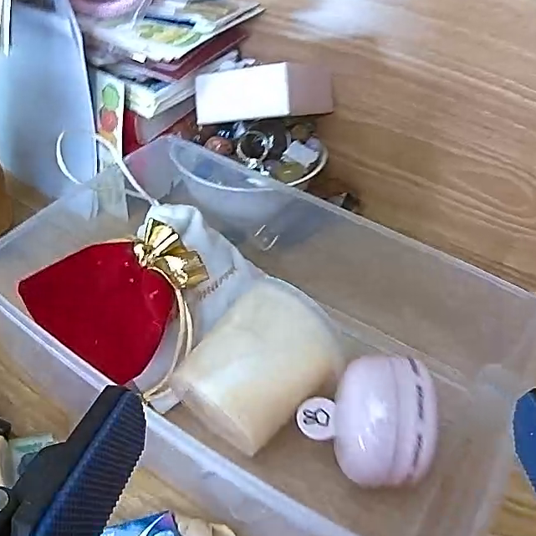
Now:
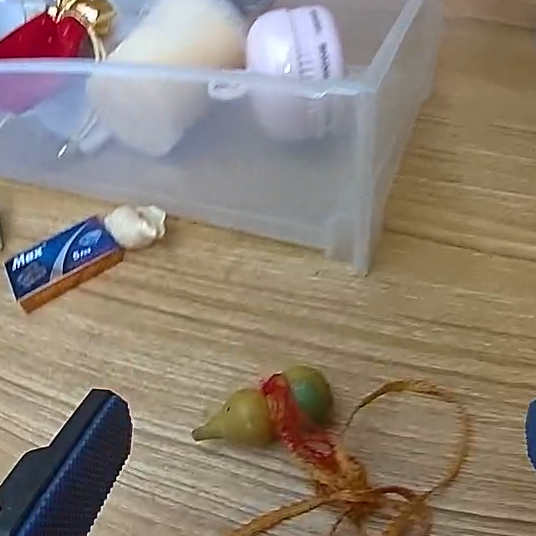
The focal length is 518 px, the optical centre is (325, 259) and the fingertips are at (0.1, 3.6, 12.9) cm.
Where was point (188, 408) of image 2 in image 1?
out of view
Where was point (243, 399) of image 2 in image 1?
out of view
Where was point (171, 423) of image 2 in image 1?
out of view
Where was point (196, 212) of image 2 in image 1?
out of view
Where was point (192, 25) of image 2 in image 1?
[296, 353]
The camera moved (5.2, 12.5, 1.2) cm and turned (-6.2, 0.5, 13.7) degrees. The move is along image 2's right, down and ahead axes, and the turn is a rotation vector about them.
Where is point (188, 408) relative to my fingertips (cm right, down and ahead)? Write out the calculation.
Same point in image 1: out of view, so can't triangulate
Depth ~ 15.5 cm
Right of the camera ~ -4.3 cm
Down from the camera ~ 4.7 cm
From the fingertips = (right, down, depth) - fingertips = (-4.3, 4.7, 15.5) - (0.1, 3.6, 12.9) = (-4.4, 1.1, 2.6) cm
Between the fingers? no
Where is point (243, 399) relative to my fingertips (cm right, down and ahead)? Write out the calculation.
Same point in image 1: out of view, so can't triangulate
Depth ~ 14.2 cm
Right of the camera ~ -2.3 cm
Down from the camera ~ 4.0 cm
From the fingertips = (right, down, depth) - fingertips = (-2.3, 4.0, 14.2) - (0.1, 3.6, 12.9) = (-2.4, 0.4, 1.3) cm
Between the fingers? maybe
